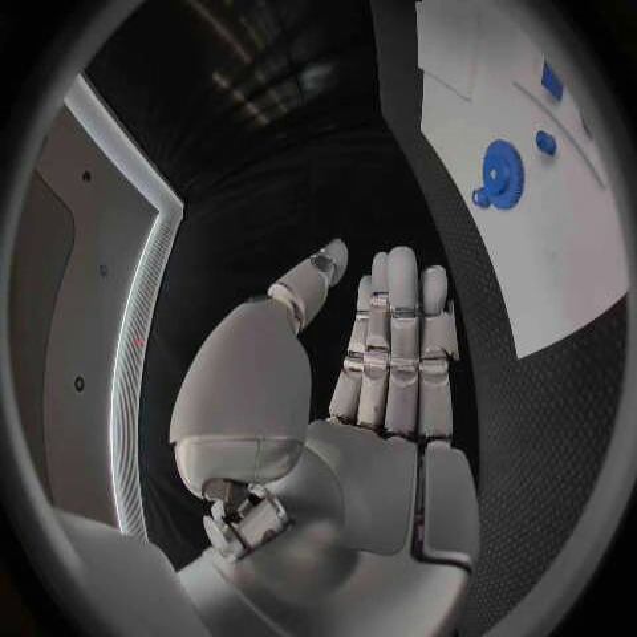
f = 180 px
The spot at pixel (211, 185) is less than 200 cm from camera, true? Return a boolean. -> True
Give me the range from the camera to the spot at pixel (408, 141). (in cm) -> Approx. 34.9 cm
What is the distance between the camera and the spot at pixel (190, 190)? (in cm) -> Approx. 113.0 cm
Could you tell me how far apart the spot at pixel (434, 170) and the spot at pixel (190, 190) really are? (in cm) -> Approx. 171.7 cm
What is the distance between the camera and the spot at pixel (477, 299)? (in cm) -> Approx. 21.2 cm
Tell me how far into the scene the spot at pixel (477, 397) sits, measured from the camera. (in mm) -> Approx. 223 mm
